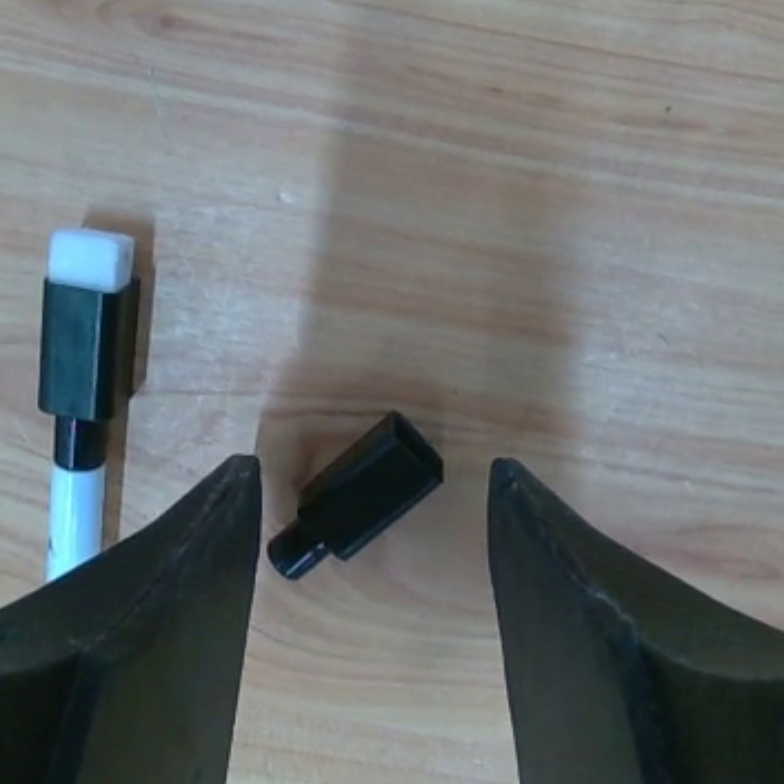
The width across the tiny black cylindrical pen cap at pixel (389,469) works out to 1.4 centimetres.
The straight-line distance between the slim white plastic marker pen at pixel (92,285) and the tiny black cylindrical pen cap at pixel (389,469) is 5.7 centimetres.
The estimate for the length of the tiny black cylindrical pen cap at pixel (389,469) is 3.5 centimetres.
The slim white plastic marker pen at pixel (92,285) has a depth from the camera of 13.8 centimetres.
